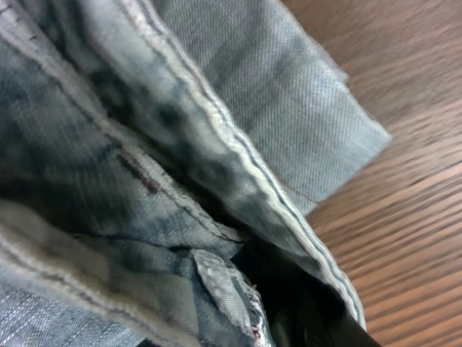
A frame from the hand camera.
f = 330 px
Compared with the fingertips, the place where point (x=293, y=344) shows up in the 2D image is lower.
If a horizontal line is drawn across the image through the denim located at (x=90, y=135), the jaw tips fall below it.
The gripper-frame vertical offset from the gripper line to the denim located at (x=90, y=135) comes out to 0.04 metres up.
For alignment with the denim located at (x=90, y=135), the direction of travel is left.
